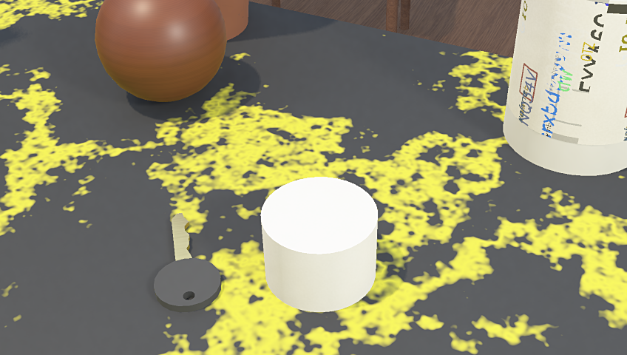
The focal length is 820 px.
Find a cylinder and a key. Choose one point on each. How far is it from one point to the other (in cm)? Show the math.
Cylinder: pixel (319, 243), depth: about 25.7 cm
Key: pixel (186, 276), depth: about 28.0 cm
Gap in the image plane: about 4.7 cm
Depth gap = 28.0 - 25.7 = 2.3 cm
Total distance = sqrt(gap in the image plane^2 + depth gap^2) = sqrt(4.7^2 + 2.3^2) = 5.2 cm
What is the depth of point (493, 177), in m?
0.32
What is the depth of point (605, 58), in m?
0.29
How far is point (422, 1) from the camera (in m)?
2.51
